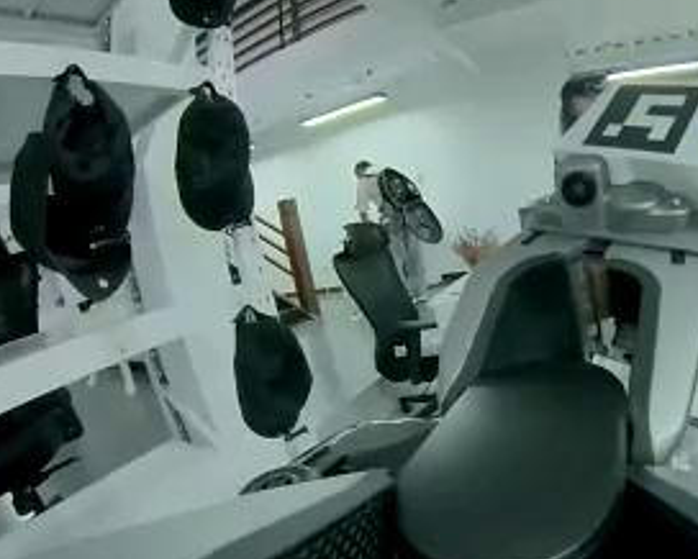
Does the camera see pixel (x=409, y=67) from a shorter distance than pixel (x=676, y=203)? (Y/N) N
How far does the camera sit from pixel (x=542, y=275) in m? 0.16
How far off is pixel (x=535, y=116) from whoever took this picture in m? 3.72
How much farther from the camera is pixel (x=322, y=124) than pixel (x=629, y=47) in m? 1.70
